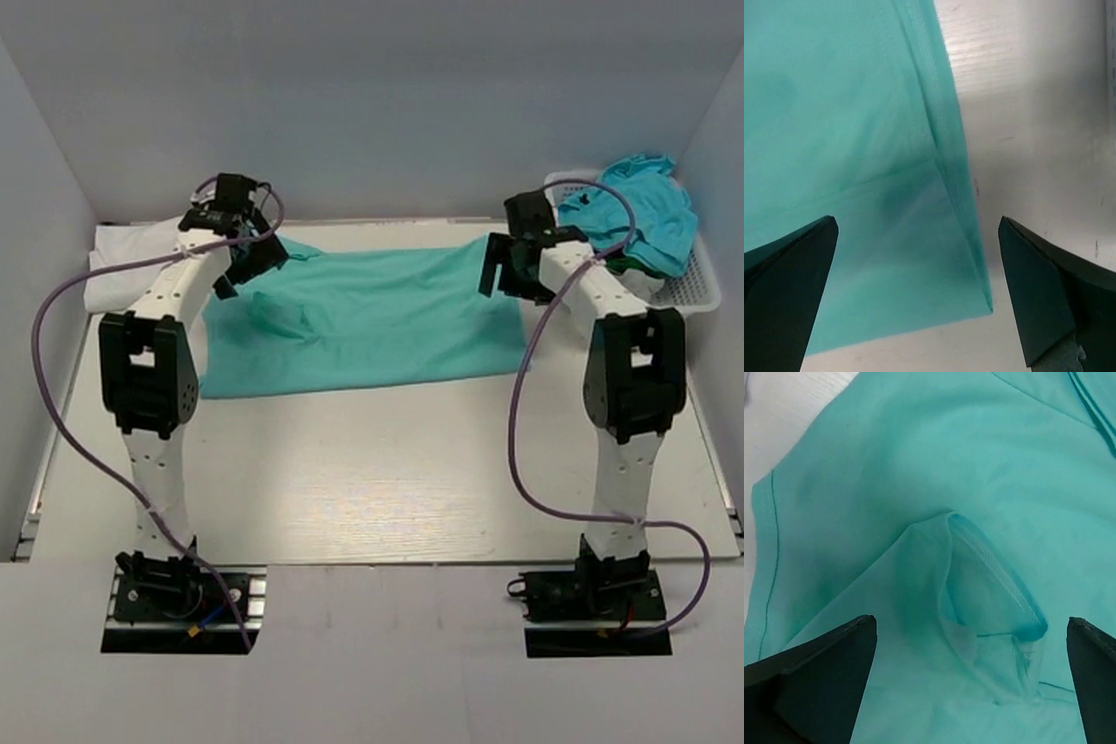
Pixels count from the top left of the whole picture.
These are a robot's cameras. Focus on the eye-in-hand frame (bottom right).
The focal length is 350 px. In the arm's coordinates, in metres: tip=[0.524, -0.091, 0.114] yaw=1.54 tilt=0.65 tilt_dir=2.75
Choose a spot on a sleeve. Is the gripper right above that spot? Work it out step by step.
Sleeve: pixel (989, 577)
Where the gripper would land: (940, 573)
Gap right in the image ≈ 0.035 m
Gap up in the image ≈ -0.006 m
Image right, in the arm's axes = (cos(yaw), sin(yaw)) = (cos(1.54), sin(1.54)) = (0.031, 1.000)
Image up, in the arm's axes = (-sin(yaw), cos(yaw)) = (-1.000, 0.031)
Move = gap right × image right + gap up × image up = 0.035 × (0.031, 1.000) + (-0.006) × (-1.000, 0.031) = (0.007, 0.035) m
New position = tip + move = (0.524, -0.091) + (0.007, 0.035) = (0.531, -0.056) m
Length of the move = √(0.007² + 0.035²) = 0.036 m
Lined up (within 0.02 m)? 0.036 ≥ 0.02, so no
